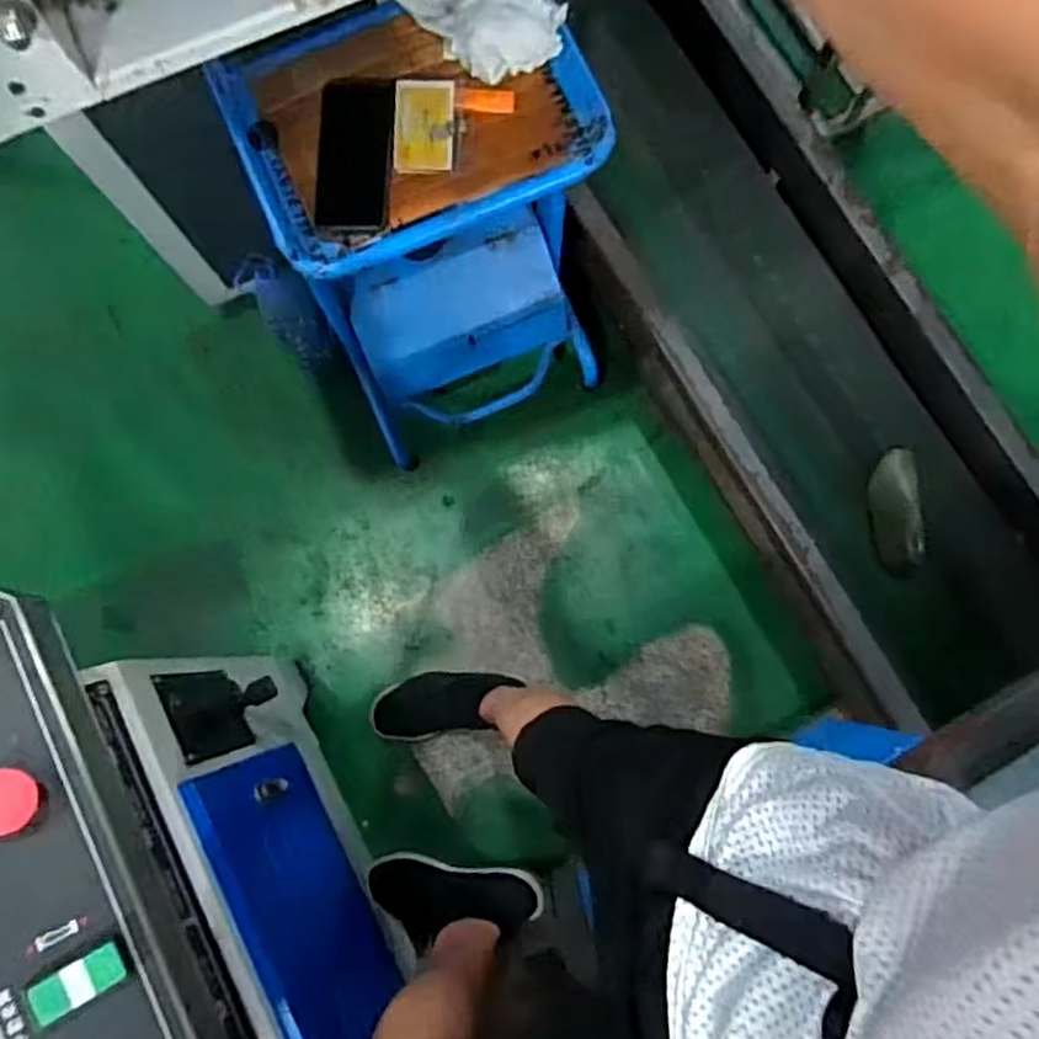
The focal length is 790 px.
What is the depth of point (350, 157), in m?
0.812
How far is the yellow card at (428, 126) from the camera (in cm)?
81.2
